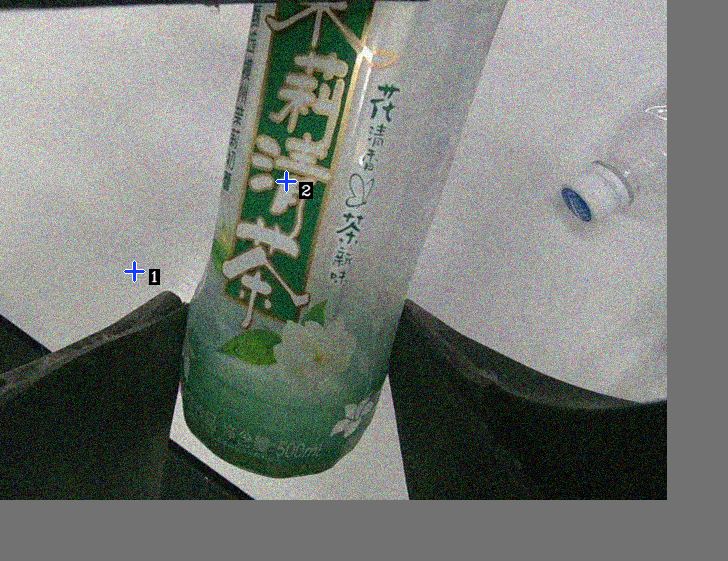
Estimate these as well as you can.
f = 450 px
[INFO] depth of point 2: 9.6 centimeters
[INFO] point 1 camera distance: 33.9 centimeters
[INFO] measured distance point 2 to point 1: 28.5 centimeters
